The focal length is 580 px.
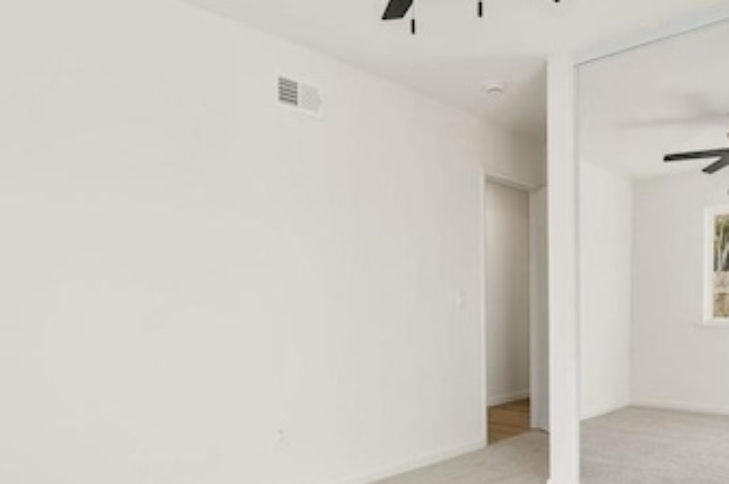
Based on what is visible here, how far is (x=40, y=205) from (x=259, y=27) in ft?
4.84

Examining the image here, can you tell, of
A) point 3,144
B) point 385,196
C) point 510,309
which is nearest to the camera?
point 3,144

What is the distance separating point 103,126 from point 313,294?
1351mm

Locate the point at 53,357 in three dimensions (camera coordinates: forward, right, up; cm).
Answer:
(274, -130, -52)

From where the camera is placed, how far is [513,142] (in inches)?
197

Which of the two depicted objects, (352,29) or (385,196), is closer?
(352,29)

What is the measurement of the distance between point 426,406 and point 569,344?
49.1 inches

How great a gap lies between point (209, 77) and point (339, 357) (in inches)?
67.6

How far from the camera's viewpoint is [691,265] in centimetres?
307

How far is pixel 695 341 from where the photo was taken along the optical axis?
3.06 m

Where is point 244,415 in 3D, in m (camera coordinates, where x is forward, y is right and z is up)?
(3.24, -0.63, -0.96)

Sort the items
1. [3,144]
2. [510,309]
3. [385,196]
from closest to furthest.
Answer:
[3,144], [385,196], [510,309]

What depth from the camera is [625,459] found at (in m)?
3.37

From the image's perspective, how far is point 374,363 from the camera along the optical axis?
3.85m

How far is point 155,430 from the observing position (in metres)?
2.96

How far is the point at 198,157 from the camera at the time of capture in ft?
10.6

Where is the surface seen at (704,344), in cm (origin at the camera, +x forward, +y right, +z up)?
(302, 194, -58)

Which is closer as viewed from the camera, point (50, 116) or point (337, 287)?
point (50, 116)

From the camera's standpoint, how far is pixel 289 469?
338 cm

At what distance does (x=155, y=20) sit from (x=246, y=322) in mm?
1541

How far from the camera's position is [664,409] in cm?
327

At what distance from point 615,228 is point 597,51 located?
1044mm

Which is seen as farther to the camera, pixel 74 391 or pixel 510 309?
pixel 510 309
